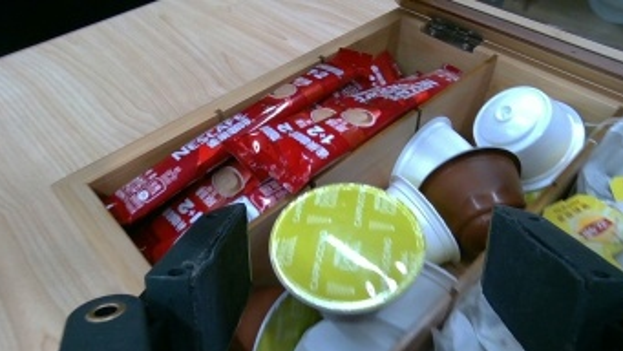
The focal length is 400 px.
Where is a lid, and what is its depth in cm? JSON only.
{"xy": [346, 238], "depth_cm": 13.6}
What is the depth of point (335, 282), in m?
0.127
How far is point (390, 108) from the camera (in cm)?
19.2
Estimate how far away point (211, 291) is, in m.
0.076
